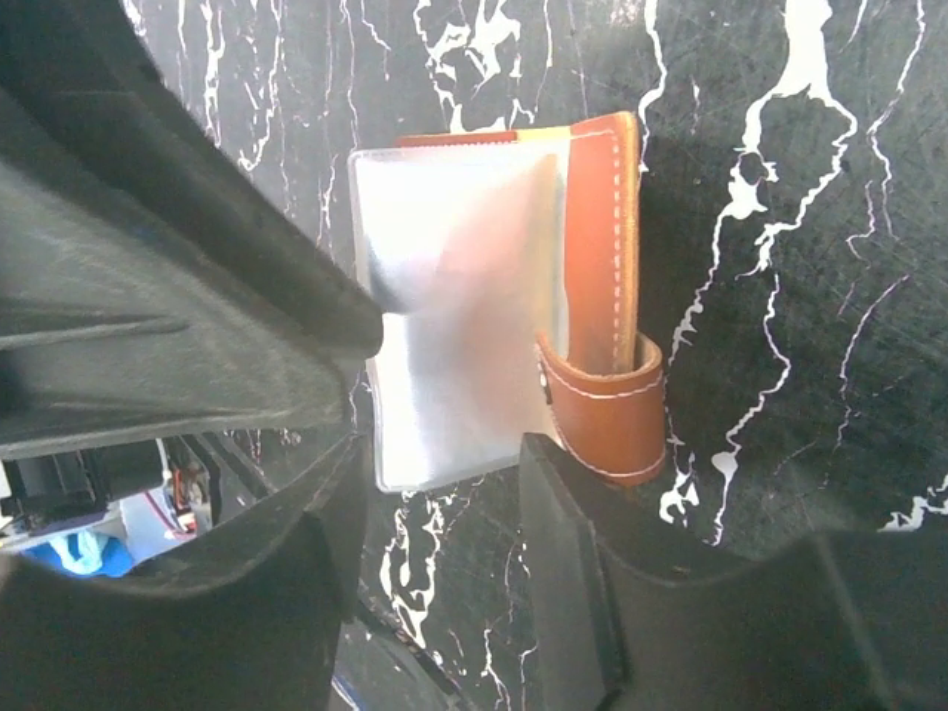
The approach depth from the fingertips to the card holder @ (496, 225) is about 39 millimetres.
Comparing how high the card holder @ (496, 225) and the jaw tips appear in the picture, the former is higher.
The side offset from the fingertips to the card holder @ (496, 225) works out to 19 millimetres to the right.
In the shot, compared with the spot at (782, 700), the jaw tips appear higher.
